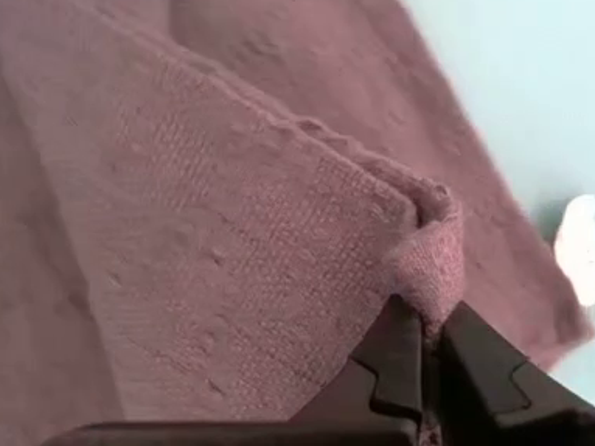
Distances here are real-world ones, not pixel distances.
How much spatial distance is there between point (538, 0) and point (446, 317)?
9.43 inches

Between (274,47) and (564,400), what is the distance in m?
0.209

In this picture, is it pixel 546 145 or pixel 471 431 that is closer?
pixel 471 431

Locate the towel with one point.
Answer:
(429,250)

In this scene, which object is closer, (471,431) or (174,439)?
(174,439)

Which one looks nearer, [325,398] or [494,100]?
[325,398]

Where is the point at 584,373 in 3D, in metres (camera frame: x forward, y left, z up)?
(0.243, -0.150, -0.079)

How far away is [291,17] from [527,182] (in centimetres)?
14.3

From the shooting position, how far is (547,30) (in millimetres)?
256

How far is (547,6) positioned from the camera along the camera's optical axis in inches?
10.10

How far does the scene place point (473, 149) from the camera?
247 millimetres

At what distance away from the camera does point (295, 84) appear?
0.237m

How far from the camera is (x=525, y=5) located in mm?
256

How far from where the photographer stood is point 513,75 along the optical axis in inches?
9.96

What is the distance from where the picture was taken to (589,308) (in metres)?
0.247

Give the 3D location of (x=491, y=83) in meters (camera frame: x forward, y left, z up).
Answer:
(0.251, -0.101, 0.073)

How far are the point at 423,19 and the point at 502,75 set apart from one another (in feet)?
0.166

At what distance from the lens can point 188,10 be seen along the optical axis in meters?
0.237
